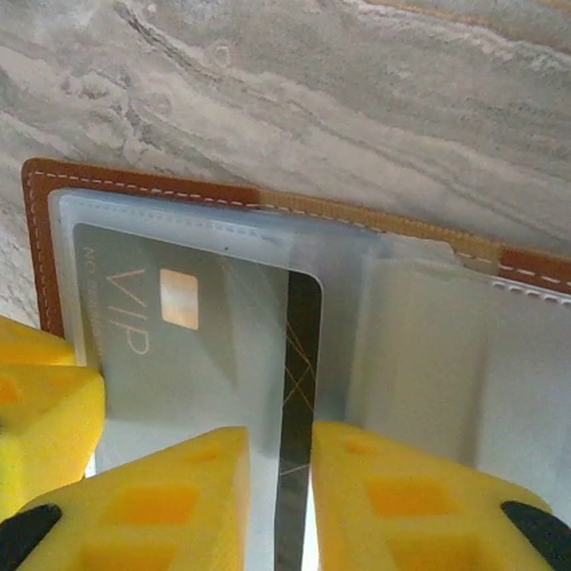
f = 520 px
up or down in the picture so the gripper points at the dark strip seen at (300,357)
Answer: up
